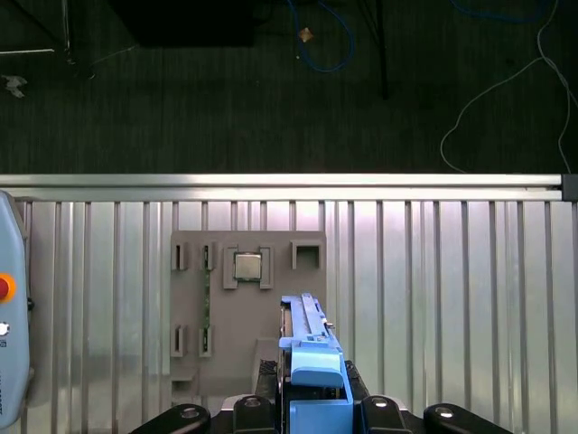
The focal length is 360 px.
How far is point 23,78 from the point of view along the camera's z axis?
1283mm

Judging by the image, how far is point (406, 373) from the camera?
1.586ft

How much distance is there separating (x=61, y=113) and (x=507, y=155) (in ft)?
5.446

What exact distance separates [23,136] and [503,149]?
1.779m

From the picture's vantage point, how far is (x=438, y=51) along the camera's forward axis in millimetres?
1345

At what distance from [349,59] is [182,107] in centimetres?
64.1

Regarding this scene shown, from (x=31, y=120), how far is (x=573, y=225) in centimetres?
159.6

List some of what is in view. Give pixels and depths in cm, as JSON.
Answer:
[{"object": "table", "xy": [451, 272], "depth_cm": 49.1}, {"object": "disk", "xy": [308, 347], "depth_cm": 12.6}]

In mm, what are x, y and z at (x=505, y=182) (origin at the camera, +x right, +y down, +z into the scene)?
(303, -54, 496)

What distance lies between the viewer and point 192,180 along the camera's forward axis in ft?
1.584

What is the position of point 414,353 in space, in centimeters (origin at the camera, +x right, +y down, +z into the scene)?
(17.0, 18.0, 48.5)

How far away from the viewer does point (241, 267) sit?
462 millimetres

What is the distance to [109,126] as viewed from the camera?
1.291 m

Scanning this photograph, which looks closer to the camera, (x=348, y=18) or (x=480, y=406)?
(x=480, y=406)

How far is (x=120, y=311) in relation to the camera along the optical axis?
0.476m

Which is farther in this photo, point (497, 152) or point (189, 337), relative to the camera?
point (497, 152)

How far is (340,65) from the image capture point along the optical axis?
132.5cm
